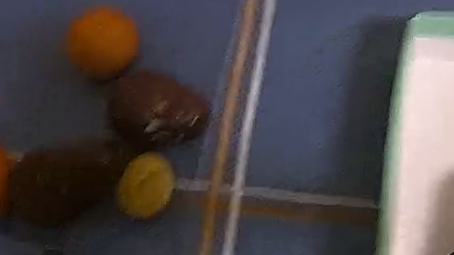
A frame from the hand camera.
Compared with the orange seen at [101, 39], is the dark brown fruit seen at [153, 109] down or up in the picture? down
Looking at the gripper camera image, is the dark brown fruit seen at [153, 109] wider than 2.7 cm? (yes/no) Yes
